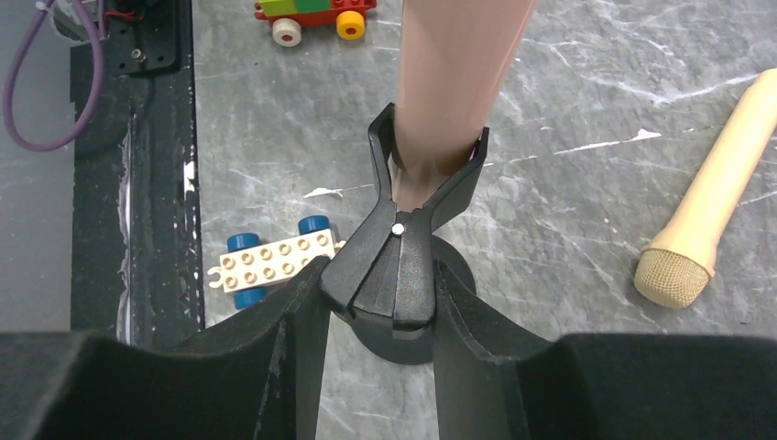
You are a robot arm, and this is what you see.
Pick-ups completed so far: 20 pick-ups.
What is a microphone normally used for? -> It is used to pick up sound, such as a person's voice, so it can be amplified or recorded.
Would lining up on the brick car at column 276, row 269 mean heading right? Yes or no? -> no
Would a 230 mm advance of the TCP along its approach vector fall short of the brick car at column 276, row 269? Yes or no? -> no
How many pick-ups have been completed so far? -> So far, 20 pick-ups have been completed.
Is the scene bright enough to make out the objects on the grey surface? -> Yes, the scene is lit well enough to see the objects clearly.
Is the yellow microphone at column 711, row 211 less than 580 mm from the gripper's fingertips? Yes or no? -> yes
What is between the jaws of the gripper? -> A smooth, pinkish-beige cylindrical object
